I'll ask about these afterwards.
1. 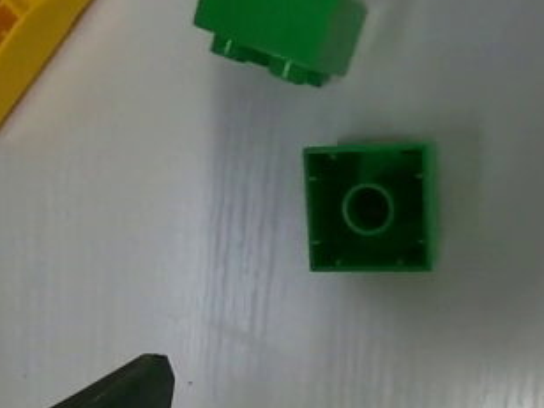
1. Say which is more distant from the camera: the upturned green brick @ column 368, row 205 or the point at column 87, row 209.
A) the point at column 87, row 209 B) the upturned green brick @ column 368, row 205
A) the point at column 87, row 209
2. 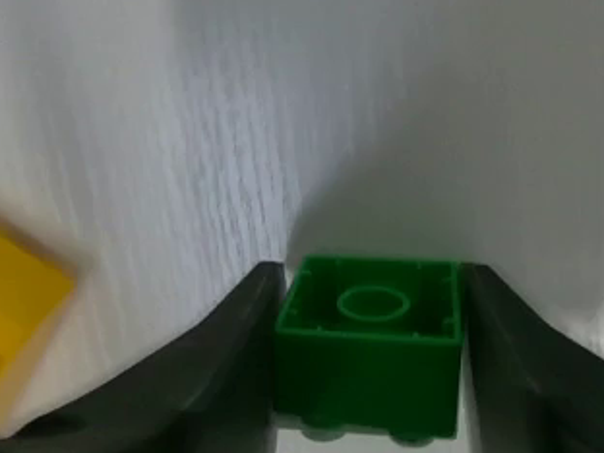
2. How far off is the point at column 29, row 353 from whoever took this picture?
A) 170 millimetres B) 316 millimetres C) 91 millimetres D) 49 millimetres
A) 170 millimetres
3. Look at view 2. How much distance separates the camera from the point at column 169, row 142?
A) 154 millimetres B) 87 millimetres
A) 154 millimetres
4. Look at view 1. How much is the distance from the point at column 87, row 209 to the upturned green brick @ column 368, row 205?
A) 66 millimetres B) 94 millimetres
B) 94 millimetres
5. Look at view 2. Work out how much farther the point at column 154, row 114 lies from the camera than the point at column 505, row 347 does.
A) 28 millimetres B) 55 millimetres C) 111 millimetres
B) 55 millimetres
